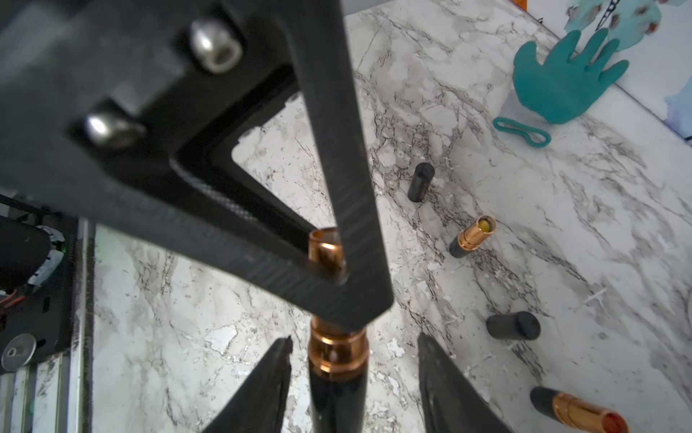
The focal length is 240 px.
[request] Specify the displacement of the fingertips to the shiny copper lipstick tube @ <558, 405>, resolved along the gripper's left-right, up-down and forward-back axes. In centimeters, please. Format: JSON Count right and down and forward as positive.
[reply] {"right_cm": 15.3, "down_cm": 10.7, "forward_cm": 3.9}
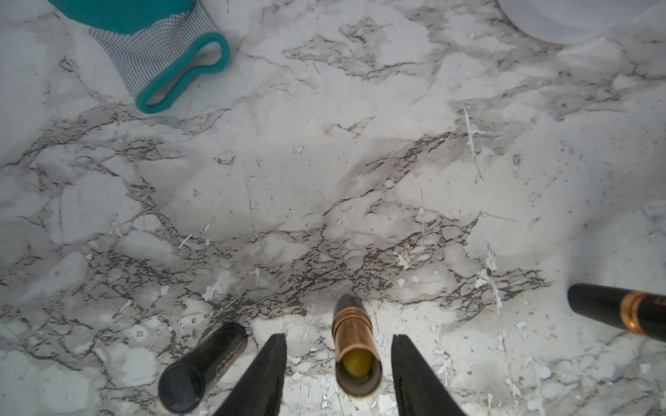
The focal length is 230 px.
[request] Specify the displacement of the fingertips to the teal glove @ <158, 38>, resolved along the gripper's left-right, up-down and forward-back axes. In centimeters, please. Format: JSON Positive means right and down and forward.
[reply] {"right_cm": -11.7, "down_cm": -11.4, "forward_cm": 12.3}
